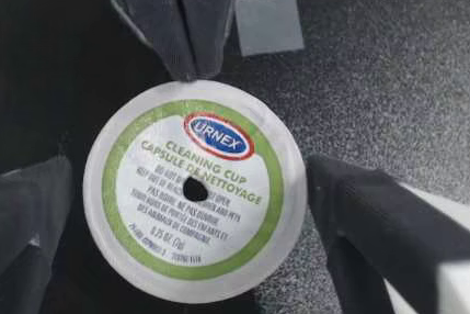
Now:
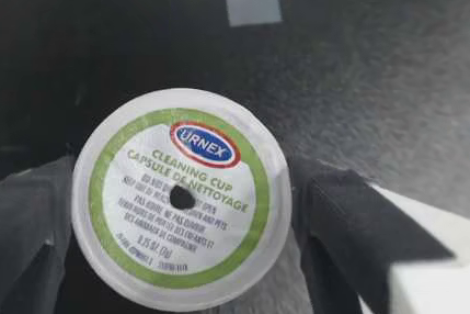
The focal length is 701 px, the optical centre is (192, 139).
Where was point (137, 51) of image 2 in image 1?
[131, 72]
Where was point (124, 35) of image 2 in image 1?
[113, 53]
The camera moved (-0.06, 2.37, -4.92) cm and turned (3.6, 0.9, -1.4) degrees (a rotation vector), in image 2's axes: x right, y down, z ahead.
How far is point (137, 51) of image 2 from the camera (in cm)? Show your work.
In image 1: (131, 72)
Lens distortion: small
Without the rotation = (131, 72) rotated by (-3.6, -0.9, 1.4) degrees = (121, 115)
Parallax in y = 115 − 51 = 64 px
Pixels from centre = 115 − 139 = -24 px
Depth = (focal length × move down − pixels from centre × move ahead) / parallax = (701 × 2.37 − (-24) × (-4.92)) / 64 = (1661.37 − 118.08) / 64 = 1543.29 / 64 = 24.1 cm
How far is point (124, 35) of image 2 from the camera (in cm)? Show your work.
In image 1: (113, 53)
Lens distortion: small
Without the rotation = (113, 53) rotated by (-3.6, -0.9, 1.4) degrees = (104, 95)
Parallax in y = 95 − 35 = 60 px
Pixels from centre = 95 − 139 = -44 px
Depth = (focal length × move down − pixels from centre × move ahead) / parallax = (701 × 2.37 − (-44) × (-4.92)) / 60 = (1661.37 − 216.48) / 60 = 1444.89 / 60 = 24.1 cm
